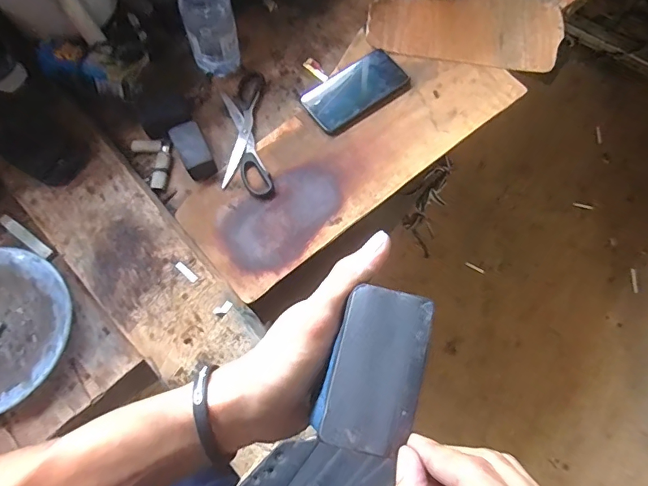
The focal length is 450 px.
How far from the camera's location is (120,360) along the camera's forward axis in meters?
0.574

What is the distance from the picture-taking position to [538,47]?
704mm

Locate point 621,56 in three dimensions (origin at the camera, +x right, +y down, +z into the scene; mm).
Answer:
(1105, -693, 1570)

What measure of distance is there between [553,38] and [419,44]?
0.740ft

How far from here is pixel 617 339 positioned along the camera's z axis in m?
1.329

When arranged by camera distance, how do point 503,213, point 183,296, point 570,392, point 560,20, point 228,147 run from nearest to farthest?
1. point 183,296
2. point 228,147
3. point 560,20
4. point 570,392
5. point 503,213

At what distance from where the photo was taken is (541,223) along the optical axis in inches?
56.07

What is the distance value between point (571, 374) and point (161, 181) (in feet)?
4.118

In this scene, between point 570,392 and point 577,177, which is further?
point 577,177

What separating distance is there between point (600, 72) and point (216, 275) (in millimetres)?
1692

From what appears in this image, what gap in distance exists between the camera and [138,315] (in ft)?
1.870

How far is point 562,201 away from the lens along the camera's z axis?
1.445 meters

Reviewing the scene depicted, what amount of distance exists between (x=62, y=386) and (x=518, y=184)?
52.58 inches

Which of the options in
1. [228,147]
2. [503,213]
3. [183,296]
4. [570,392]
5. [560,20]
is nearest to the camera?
[183,296]

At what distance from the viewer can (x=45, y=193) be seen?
60.9 cm

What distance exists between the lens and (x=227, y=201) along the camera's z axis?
628mm

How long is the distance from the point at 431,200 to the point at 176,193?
3.345 feet

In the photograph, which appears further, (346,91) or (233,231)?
(346,91)

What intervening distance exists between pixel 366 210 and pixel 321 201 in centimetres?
6.3

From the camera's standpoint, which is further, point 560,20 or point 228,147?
point 560,20

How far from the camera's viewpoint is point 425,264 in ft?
4.639

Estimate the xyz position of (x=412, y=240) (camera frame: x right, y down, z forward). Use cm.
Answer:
(28.8, -1.1, 143.3)

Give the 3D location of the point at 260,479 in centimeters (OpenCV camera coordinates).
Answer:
(-6.6, 25.4, 50.6)
